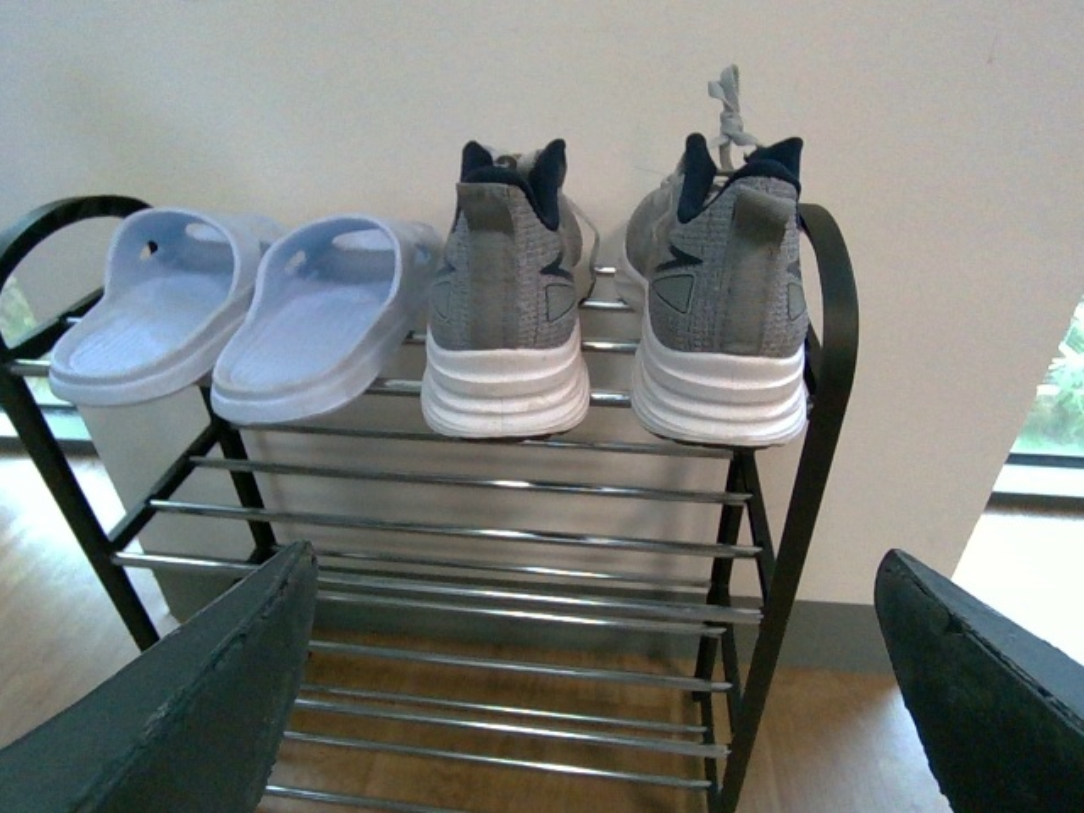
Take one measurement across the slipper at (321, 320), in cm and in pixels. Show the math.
Physical span ~ 8.3 cm
Endpoints: (256, 291), (394, 352)
Span in pixels = sqrt((394 - 256)**2 + (352 - 291)**2) = 151 px
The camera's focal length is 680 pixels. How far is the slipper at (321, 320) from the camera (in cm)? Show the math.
Depth = focal length * physical span / span in pixels = 680 * 8.3 / 151 = 37.4 cm
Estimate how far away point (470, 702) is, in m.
0.78
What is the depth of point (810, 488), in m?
0.31
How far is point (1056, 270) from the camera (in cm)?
50.5
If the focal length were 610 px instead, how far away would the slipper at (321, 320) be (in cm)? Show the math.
Depth = focal length * physical span / span in pixels = 610 * 8.3 / 151 = 33.5 cm
